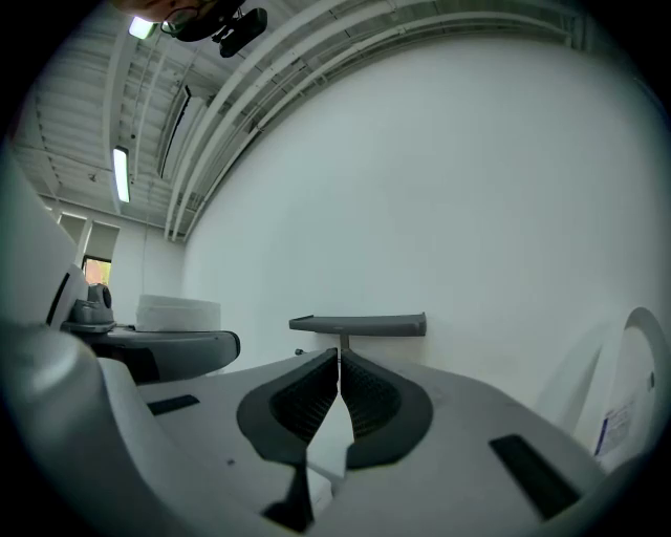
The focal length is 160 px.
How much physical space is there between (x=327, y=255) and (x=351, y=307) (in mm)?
177

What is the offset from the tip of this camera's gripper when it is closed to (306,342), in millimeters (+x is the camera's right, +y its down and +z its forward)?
(-88, 172, 357)

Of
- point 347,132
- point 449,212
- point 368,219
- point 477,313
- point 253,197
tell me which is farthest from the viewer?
point 253,197

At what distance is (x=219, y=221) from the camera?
4.411 ft

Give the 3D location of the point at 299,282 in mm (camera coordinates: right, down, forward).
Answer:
(-128, 43, 528)

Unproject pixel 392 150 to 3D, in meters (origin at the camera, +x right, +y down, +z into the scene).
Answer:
(0.179, -0.387, 0.428)

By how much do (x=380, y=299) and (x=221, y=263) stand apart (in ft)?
4.028

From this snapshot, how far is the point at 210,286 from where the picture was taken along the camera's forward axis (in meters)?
1.193

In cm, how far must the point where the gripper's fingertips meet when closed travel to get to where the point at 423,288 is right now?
28.9

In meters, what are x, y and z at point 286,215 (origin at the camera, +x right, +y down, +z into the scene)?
(-0.221, -0.239, 0.659)

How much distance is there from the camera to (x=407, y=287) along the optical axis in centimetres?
34.0

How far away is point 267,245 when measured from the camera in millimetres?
698

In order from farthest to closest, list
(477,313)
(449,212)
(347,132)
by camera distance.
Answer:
(347,132), (449,212), (477,313)

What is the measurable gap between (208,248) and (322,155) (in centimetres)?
159.2

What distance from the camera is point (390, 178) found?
1.361ft

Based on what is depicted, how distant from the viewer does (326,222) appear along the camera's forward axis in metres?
0.517

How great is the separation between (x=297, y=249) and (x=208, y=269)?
135.2cm

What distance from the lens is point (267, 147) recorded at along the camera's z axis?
106.4cm

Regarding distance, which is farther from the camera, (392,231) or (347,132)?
(347,132)

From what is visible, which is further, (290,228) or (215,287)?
(215,287)

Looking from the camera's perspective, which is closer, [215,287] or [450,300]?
[450,300]

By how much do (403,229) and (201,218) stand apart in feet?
10.131

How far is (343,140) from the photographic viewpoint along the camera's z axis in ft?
1.882

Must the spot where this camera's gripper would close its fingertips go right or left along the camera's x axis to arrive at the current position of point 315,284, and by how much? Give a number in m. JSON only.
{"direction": "left", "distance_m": 0.062}

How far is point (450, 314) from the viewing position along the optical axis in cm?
28.0

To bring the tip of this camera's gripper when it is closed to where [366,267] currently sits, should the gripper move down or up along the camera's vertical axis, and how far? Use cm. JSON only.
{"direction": "up", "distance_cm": 5.8}

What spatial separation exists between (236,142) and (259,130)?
0.293m
